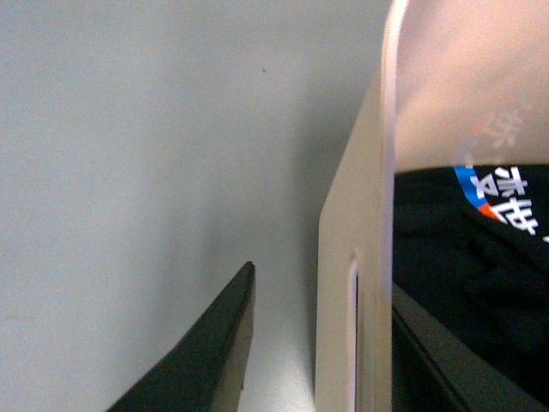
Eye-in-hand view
- tool tip to the black garment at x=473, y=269, distance please
- 8.0 inches
